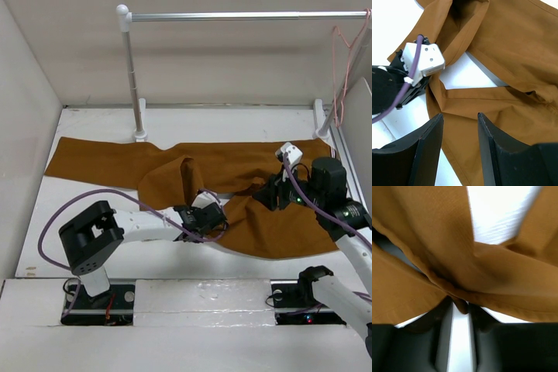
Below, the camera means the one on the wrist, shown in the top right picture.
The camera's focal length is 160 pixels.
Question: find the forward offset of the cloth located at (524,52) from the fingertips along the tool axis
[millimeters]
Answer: 223 millimetres.

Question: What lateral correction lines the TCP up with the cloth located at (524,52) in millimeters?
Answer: Right by 140 millimetres.

